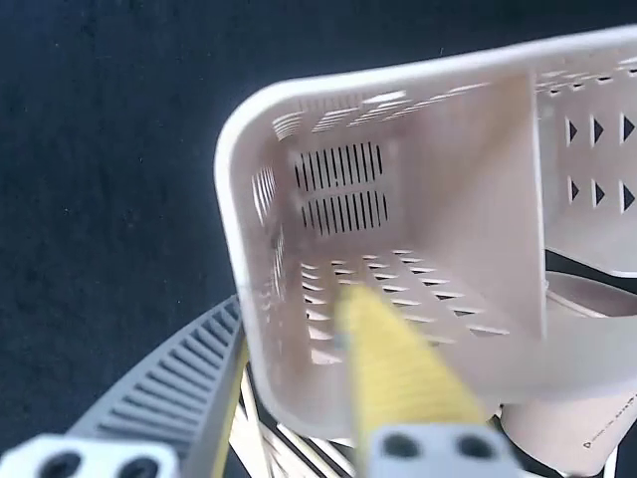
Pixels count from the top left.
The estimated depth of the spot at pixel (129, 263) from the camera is 9.8 inches.
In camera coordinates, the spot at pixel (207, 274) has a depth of 9.9 inches.
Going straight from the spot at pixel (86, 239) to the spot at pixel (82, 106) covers 2.7 inches.
